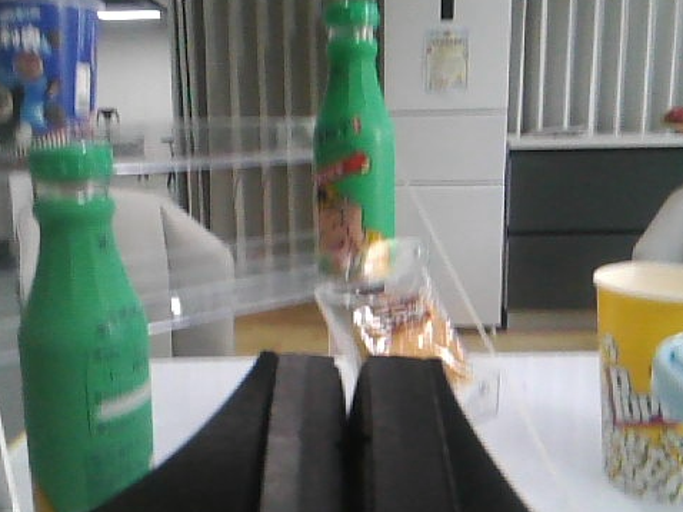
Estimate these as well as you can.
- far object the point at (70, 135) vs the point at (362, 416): the point at (70, 135)
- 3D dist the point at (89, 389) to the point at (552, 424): 53.2 cm
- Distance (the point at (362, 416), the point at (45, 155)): 30.3 cm
